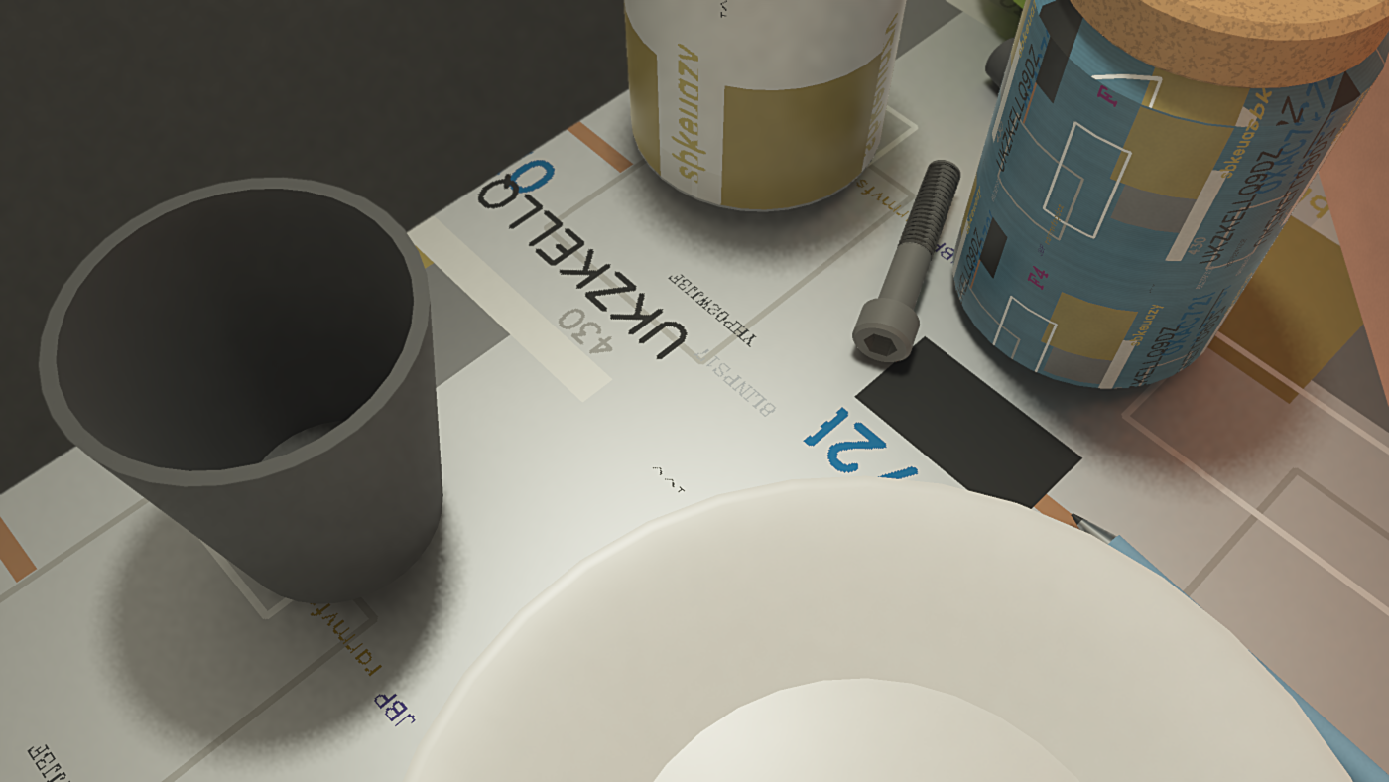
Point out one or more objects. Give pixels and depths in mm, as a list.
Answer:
- bolt [908, 270]: 310 mm

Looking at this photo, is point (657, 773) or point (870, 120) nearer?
point (657, 773)

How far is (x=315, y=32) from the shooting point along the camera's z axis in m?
0.628

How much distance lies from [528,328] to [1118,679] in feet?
0.547

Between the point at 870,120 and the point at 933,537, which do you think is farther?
the point at 870,120

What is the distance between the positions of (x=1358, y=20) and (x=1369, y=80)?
23 millimetres

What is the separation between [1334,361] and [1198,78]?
0.127 metres

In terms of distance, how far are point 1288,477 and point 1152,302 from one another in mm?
63

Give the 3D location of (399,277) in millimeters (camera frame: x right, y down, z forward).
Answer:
(-59, -23, 240)

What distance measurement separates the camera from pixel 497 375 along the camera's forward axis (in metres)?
0.307

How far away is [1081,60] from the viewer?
9.11 inches

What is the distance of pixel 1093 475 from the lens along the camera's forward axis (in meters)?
0.291

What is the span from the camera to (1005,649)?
0.844 ft

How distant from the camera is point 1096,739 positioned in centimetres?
24.9

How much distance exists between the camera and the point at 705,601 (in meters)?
0.260

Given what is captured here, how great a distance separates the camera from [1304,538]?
0.282 meters

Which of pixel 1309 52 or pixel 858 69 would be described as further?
pixel 858 69

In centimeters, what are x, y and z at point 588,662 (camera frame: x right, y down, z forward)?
(-2.2, 5.7, 25.1)
